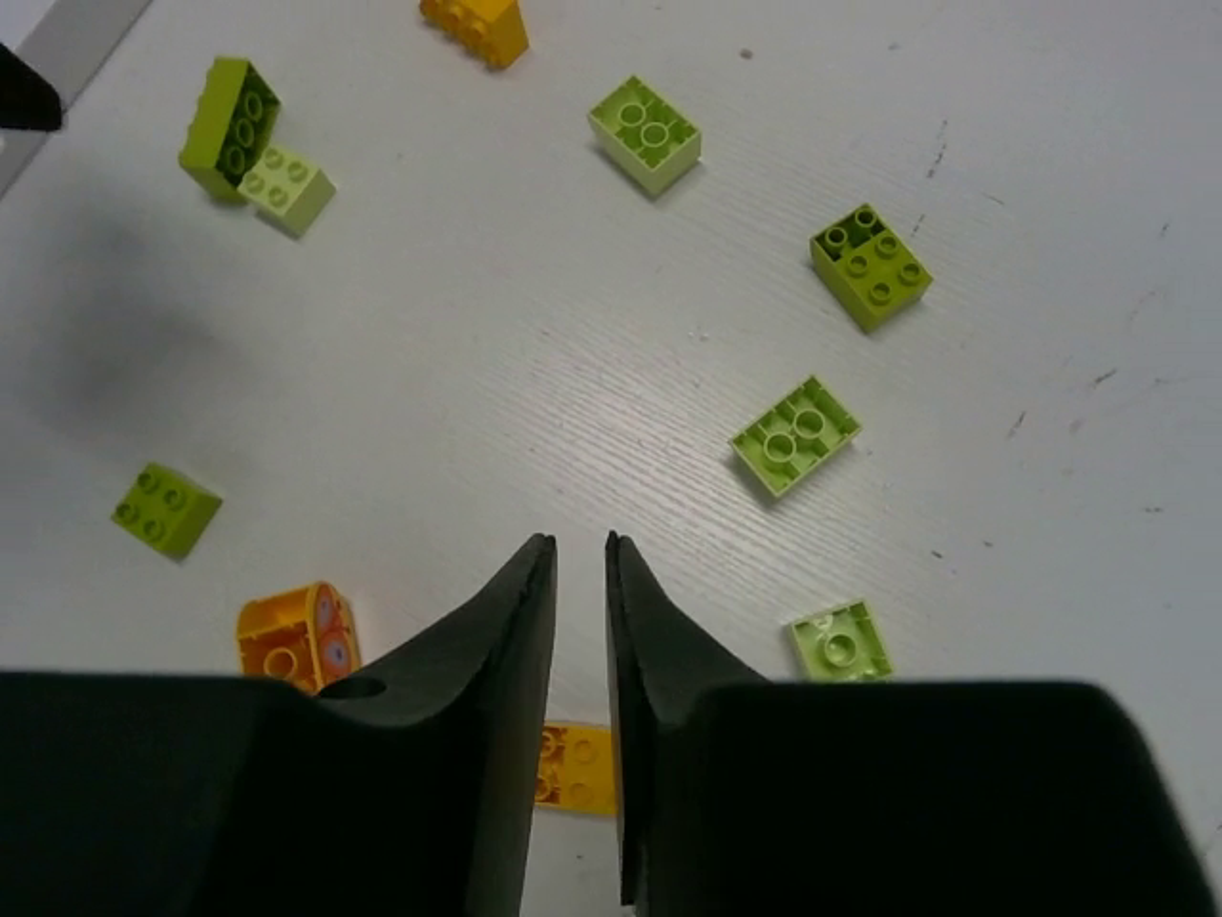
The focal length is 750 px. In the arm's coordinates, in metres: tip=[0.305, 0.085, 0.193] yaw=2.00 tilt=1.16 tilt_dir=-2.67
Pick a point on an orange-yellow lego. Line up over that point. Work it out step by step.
Orange-yellow lego: at (294, 635)
Going straight down, the gripper lands at: (638, 620)
Offset right in the picture ≈ -0.135 m
Offset up in the picture ≈ -0.010 m
Picture right, in the arm's axes = (cos(yaw), sin(yaw)) = (cos(2.00), sin(2.00)) = (-0.416, 0.909)
Picture up, in the arm's axes = (-sin(yaw), cos(yaw)) = (-0.909, -0.416)
Move = offset right · picture right + offset up · picture up = -0.135 · (-0.416, 0.909) + (-0.010) · (-0.909, -0.416) = (0.065, -0.119) m
Target = tip + move = (0.305, 0.085) + (0.065, -0.119) = (0.370, -0.034) m
Distance to move = √(0.065² + (-0.119)²) = 0.136 m
Lined up before moving (within 0.02 m)? 0.136 ≥ 0.02, so no
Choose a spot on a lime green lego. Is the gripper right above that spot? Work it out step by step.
Lime green lego: at (867, 268)
Going straight down, the gripper lands at: (638, 620)
Offset right in the picture ≈ 0.102 m
Offset up in the picture ≈ 0.149 m
Picture right, in the arm's axes = (cos(yaw), sin(yaw)) = (cos(2.00), sin(2.00)) = (-0.416, 0.909)
Picture up, in the arm's axes = (-sin(yaw), cos(yaw)) = (-0.909, -0.416)
Move = offset right · picture right + offset up · picture up = 0.102 · (-0.416, 0.909) + 0.149 · (-0.909, -0.416) = (-0.178, 0.031) m
Target = tip + move = (0.305, 0.085) + (-0.178, 0.031) = (0.127, 0.116) m
Distance to move = √((-0.178)² + 0.031²) = 0.181 m
Lined up (within 0.02 m)? 0.181 ≥ 0.02, so no
